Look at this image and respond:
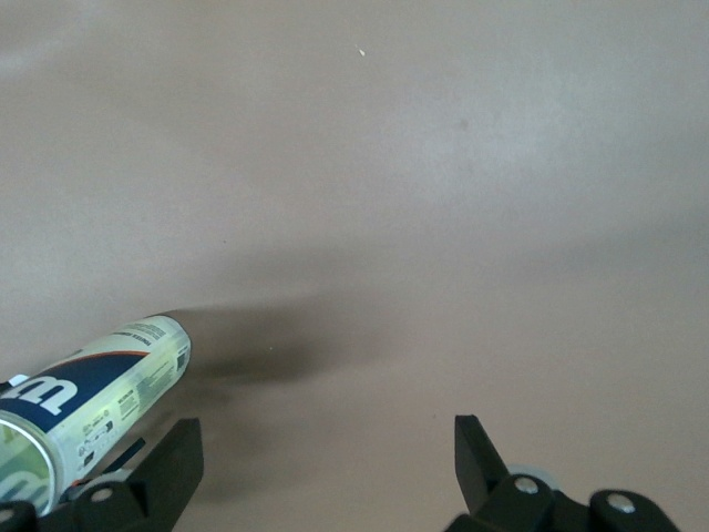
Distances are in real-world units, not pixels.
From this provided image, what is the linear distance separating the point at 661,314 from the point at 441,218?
242mm

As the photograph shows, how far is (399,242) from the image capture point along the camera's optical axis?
417 millimetres

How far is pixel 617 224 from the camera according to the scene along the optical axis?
41.2 cm

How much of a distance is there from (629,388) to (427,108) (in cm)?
34.9

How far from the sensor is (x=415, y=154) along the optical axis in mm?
405

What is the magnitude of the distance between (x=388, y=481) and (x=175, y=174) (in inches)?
15.06

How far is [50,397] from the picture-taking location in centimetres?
25.7

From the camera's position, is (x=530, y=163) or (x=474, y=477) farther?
(x=530, y=163)

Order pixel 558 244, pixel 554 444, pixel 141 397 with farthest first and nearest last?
1. pixel 554 444
2. pixel 558 244
3. pixel 141 397

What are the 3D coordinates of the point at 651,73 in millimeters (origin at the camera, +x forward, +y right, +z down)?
(390, 271, -178)

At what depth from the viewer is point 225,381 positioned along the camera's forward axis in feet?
1.446

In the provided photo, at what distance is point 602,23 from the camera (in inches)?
15.12

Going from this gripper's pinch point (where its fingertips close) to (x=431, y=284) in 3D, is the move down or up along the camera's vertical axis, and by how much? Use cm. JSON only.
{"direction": "up", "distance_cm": 4.4}

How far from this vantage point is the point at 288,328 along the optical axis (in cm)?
43.2

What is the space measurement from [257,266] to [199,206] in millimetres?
80

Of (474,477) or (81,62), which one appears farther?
(81,62)

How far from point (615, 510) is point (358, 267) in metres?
0.337

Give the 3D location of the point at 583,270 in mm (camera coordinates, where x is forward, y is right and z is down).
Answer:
(418, 222, 3)

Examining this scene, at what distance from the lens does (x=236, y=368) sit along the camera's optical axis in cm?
43.9

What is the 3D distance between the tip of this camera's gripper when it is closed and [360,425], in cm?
30.1

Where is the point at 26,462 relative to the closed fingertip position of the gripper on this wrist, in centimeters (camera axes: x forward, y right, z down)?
(6.9, -17.0, 4.7)

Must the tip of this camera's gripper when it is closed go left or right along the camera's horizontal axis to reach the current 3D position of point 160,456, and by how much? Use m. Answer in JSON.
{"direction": "left", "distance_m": 0.046}

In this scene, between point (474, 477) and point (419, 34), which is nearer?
point (474, 477)

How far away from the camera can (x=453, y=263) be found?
0.420 m

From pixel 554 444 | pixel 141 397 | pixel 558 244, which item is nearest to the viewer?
pixel 141 397

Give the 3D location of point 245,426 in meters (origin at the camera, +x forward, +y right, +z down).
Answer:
(0.448, -0.117, 0.166)

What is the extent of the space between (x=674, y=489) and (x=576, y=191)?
336 millimetres
